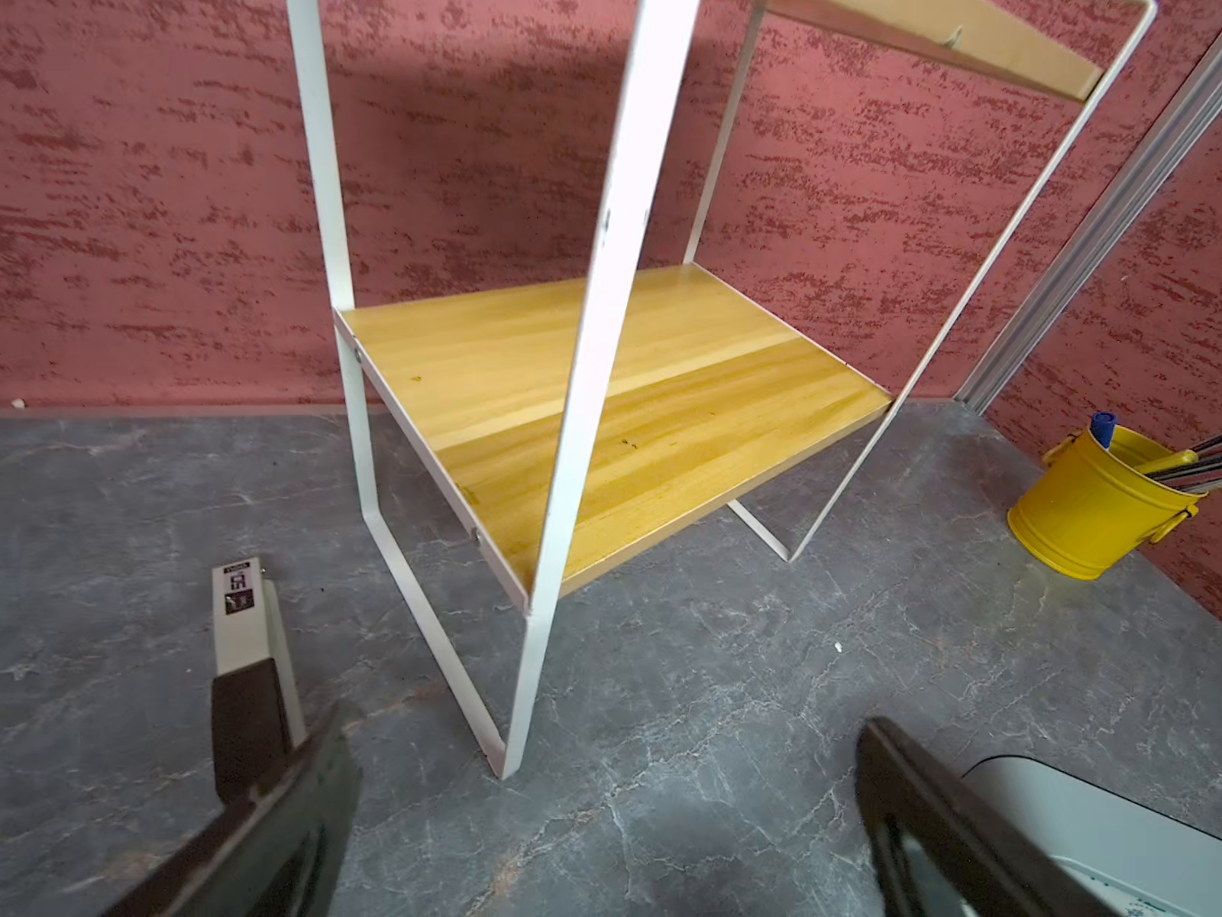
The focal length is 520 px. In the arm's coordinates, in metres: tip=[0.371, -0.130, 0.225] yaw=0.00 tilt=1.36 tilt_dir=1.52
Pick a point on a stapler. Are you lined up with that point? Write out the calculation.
Stapler: pixel (244, 635)
Going straight down, the gripper lands: below the picture
Gap right in the picture ≈ -0.151 m
Gap up in the picture ≈ 0.108 m
Picture right, in the arm's axes = (cos(yaw), sin(yaw)) = (cos(0.00), sin(0.00)) = (1.000, 0.000)
Picture up, in the arm's axes = (-sin(yaw), cos(yaw)) = (0.000, 1.000)
Move = gap right × picture right + gap up × picture up = -0.151 × (1.000, 0.000) + 0.108 × (0.000, 1.000) = (-0.151, 0.108) m
Goal = tip + move = (0.371, -0.130) + (-0.151, 0.108) = (0.220, -0.022) m
Distance to move = √((-0.151)² + 0.108²) = 0.186 m
Lined up (within 0.02 m)? 0.186 ≥ 0.02, so no
